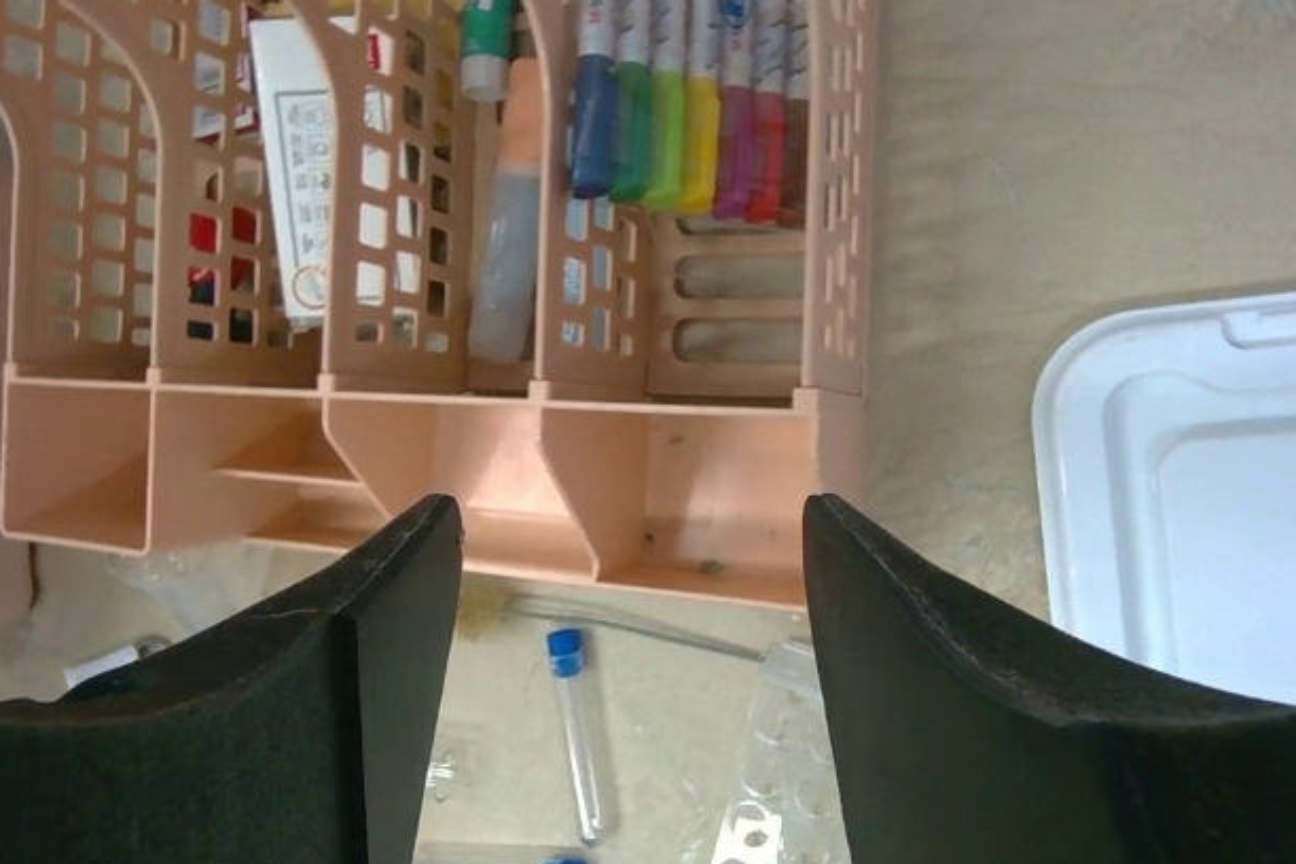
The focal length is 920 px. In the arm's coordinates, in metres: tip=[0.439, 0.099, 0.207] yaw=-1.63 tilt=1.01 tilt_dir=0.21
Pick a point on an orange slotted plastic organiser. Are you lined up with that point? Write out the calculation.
Orange slotted plastic organiser: at (632, 460)
Spot straight below the gripper: (844, 492)
Error right in the picture ≈ -0.073 m
Error up in the picture ≈ 0.011 m
Picture right, in the arm's axes = (cos(yaw), sin(yaw)) = (cos(-1.63), sin(-1.63)) = (-0.059, -0.998)
Picture up, in the arm's axes = (-sin(yaw), cos(yaw)) = (0.998, -0.059)
Move = error right × picture right + error up × picture up = -0.073 × (-0.059, -0.998) + 0.011 × (0.998, -0.059) = (0.015, 0.072) m
Goal = tip + move = (0.439, 0.099) + (0.015, 0.072) = (0.454, 0.171) m
Distance to move = √(0.015² + 0.072²) = 0.074 m
Lined up (within 0.02 m)? 0.074 ≥ 0.02, so no
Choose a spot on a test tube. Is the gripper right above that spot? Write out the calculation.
Test tube: at (574, 687)
Spot straight below the gripper: (844, 492)
Error right in the picture ≈ -0.108 m
Error up in the picture ≈ -0.079 m
Picture right, in the arm's axes = (cos(yaw), sin(yaw)) = (cos(-1.63), sin(-1.63)) = (-0.059, -0.998)
Picture up, in the arm's axes = (-sin(yaw), cos(yaw)) = (0.998, -0.059)
Move = error right × picture right + error up × picture up = -0.108 × (-0.059, -0.998) + (-0.079) × (0.998, -0.059) = (-0.072, 0.112) m
Goal = tip + move = (0.439, 0.099) + (-0.072, 0.112) = (0.367, 0.211) m
Distance to move = √((-0.072)² + 0.112²) = 0.133 m
Lined up (within 0.02 m)? 0.133 ≥ 0.02, so no
